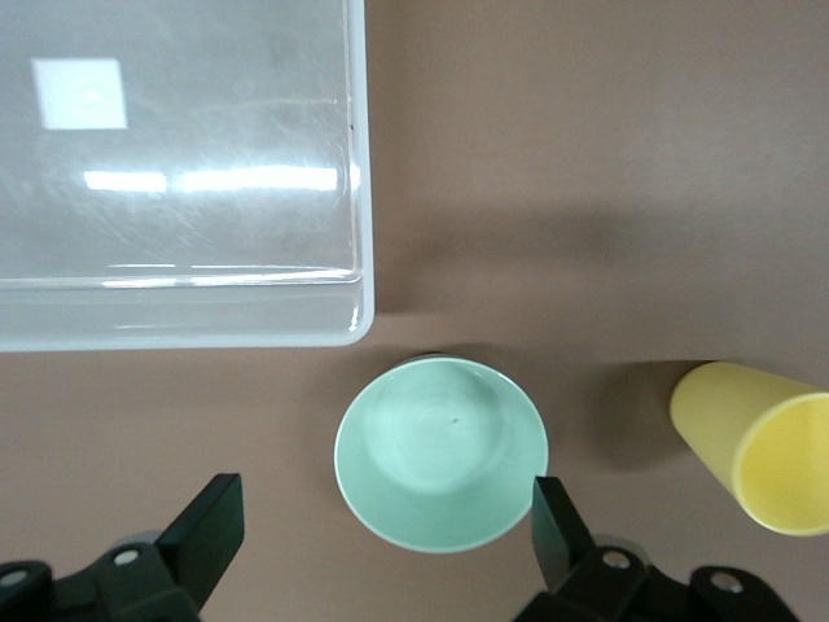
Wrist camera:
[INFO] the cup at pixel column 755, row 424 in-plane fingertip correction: 173 mm to the right, 3 mm up
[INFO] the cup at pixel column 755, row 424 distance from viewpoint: 240 mm
